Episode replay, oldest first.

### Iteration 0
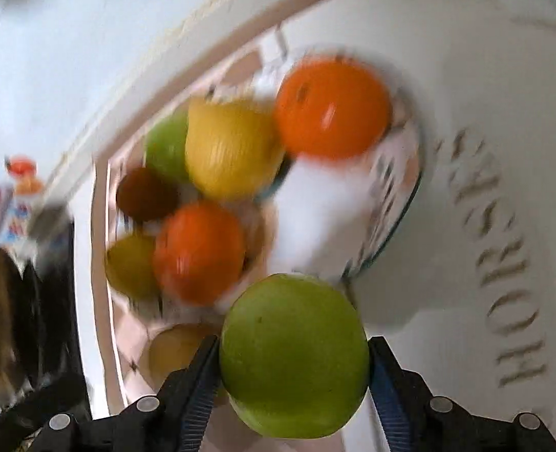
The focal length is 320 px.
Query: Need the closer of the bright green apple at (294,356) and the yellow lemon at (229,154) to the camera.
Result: Of the bright green apple at (294,356) and the yellow lemon at (229,154), the camera is closer to the bright green apple.
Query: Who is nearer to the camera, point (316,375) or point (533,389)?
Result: Of the two, point (316,375) and point (533,389), the one nearest the camera is point (316,375).

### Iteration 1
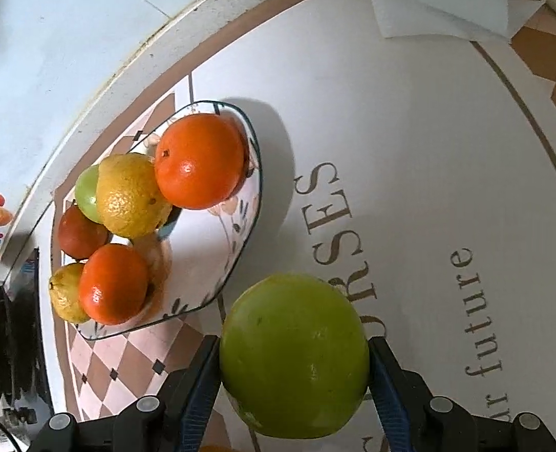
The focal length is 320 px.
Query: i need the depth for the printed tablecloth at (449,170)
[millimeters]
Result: In this image, the depth of the printed tablecloth at (449,170) is roughly 153 mm.
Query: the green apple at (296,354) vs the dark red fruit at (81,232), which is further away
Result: When the green apple at (296,354) and the dark red fruit at (81,232) are compared by camera distance, the farther is the dark red fruit.
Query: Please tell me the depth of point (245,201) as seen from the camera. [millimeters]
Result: Seen from the camera, point (245,201) lies at a depth of 200 mm.
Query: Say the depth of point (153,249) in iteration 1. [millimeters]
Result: Along the camera's viewing axis, point (153,249) in iteration 1 is 249 mm out.
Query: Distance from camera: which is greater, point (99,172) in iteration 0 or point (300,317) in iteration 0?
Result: Given point (99,172) in iteration 0 and point (300,317) in iteration 0, the farther one from the lens is point (99,172) in iteration 0.
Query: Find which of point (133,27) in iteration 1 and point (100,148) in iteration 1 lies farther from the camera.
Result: From the camera's viewpoint, the farther of point (133,27) in iteration 1 and point (100,148) in iteration 1 is point (100,148) in iteration 1.
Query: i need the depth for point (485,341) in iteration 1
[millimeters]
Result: Along the camera's viewing axis, point (485,341) in iteration 1 is 124 mm out.
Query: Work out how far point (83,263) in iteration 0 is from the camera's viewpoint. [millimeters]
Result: Relative to the camera, point (83,263) in iteration 0 sits at a depth of 401 mm.
